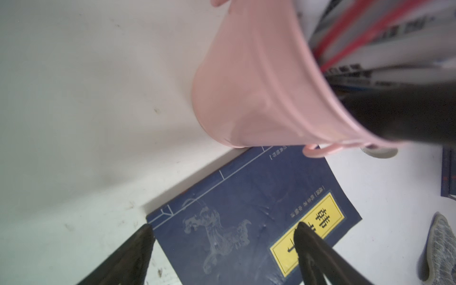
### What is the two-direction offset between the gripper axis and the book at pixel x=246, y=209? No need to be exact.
Move the gripper 2 cm to the right and 3 cm down.

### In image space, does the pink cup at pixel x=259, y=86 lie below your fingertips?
No.

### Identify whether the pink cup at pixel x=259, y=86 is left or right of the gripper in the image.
I'm going with right.

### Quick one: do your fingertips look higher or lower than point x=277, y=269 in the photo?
The fingertips are higher in the photo.

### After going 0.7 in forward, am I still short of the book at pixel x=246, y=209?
yes

